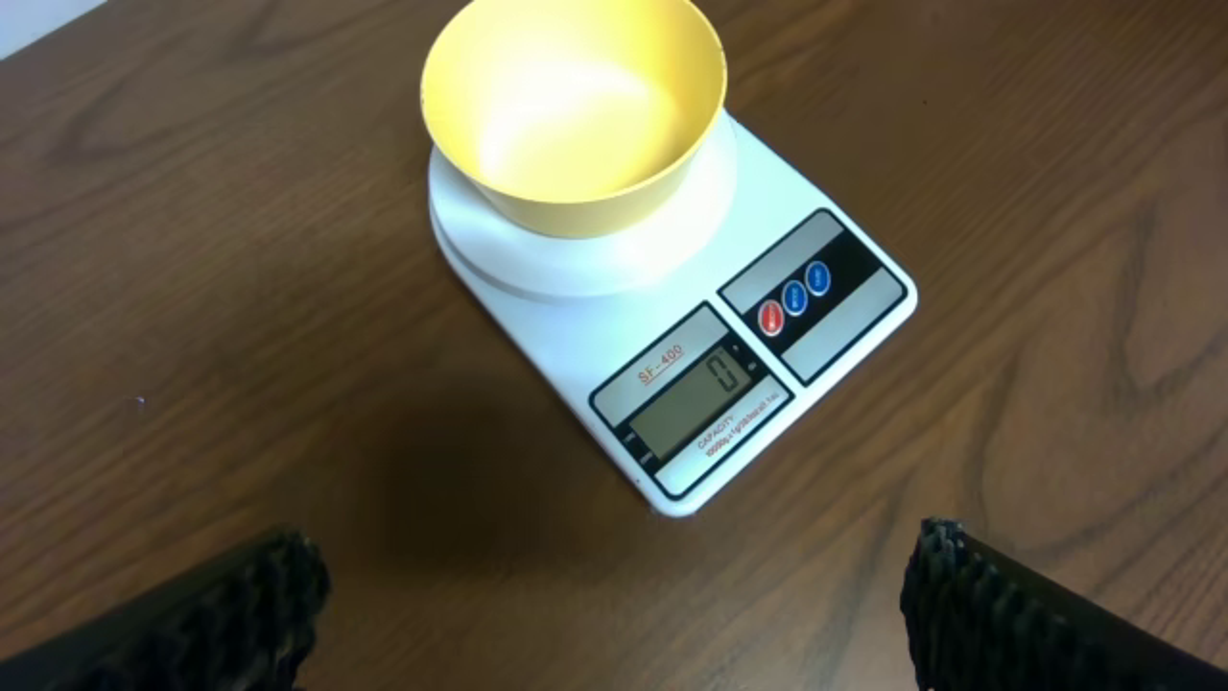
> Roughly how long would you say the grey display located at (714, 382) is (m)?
0.050 meters
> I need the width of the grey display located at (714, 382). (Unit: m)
0.019 meters
